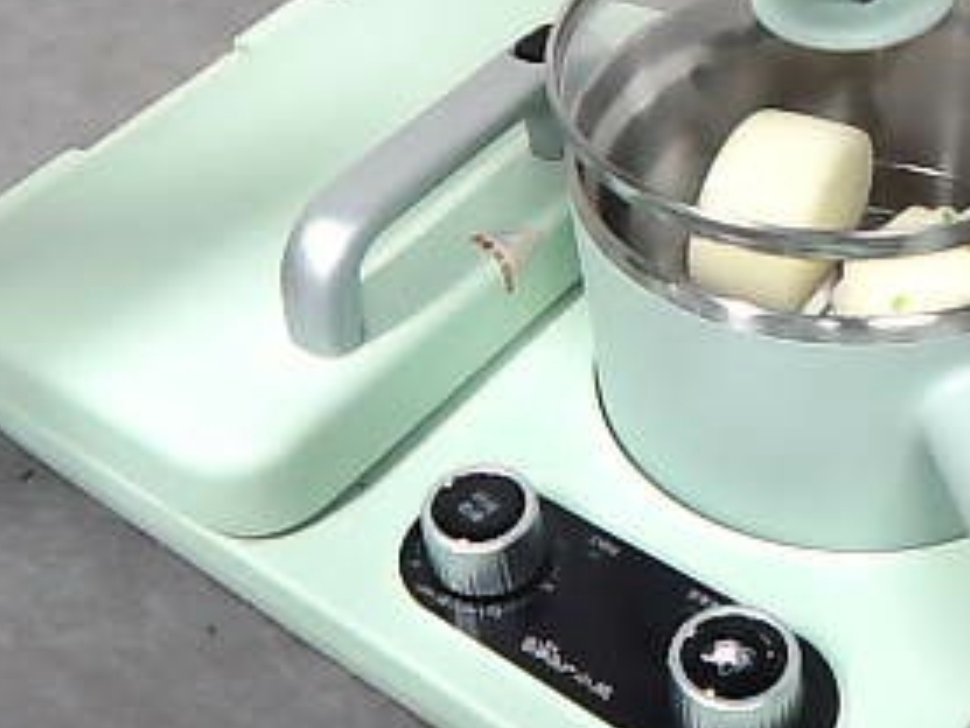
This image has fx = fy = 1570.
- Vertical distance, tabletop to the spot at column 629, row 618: 2.2 inches.
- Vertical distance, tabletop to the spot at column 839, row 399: 4.6 inches.
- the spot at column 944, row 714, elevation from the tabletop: 2.1 inches.
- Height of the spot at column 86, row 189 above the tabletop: 3.5 inches.
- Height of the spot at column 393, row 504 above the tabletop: 2.2 inches.
